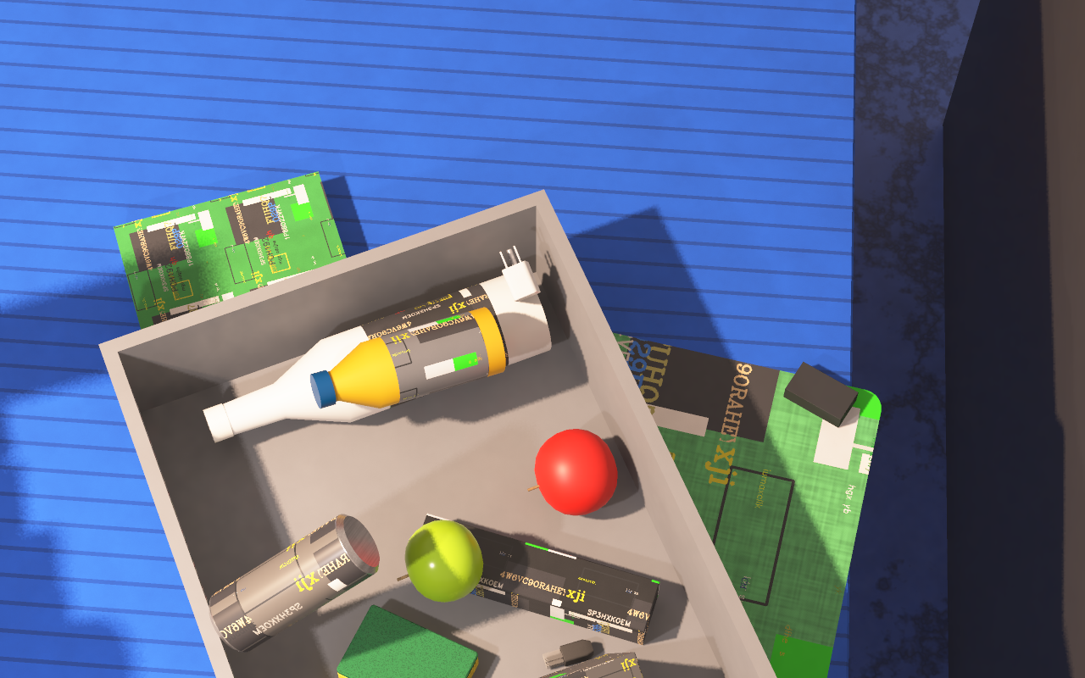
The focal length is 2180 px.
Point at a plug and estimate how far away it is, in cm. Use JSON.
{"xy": [569, 654], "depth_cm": 179.3}
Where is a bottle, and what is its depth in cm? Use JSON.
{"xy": [414, 362], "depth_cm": 179.3}
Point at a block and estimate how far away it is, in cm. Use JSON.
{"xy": [820, 394], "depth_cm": 190.4}
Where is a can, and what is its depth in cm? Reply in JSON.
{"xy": [294, 583], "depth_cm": 166.7}
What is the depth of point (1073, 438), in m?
2.106
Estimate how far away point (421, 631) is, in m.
1.792
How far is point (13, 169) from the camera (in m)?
2.029
